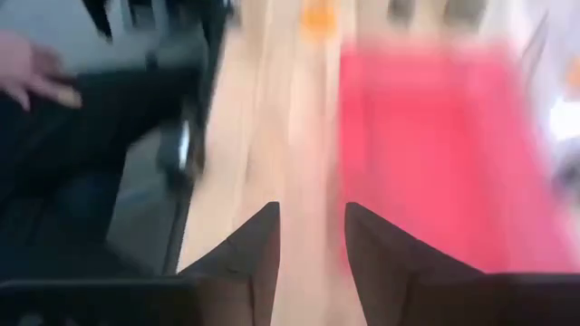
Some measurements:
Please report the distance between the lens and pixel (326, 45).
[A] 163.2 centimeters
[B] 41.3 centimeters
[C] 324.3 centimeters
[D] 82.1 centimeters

B

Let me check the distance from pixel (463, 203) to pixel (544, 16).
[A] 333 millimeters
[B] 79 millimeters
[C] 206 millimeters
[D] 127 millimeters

A

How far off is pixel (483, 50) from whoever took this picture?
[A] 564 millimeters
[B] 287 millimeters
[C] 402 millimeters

C

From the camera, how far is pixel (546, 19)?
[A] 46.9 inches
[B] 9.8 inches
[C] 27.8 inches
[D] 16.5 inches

D

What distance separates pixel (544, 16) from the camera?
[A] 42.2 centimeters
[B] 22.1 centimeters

A

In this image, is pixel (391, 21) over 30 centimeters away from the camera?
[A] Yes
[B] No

A

